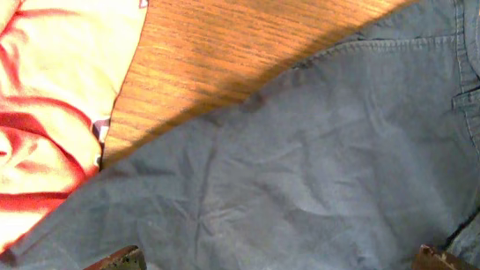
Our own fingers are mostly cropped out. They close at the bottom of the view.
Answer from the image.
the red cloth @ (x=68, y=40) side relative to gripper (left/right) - Left.
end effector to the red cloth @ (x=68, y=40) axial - 15 cm.
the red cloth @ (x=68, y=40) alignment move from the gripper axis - Left: 15 cm and up: 6 cm.
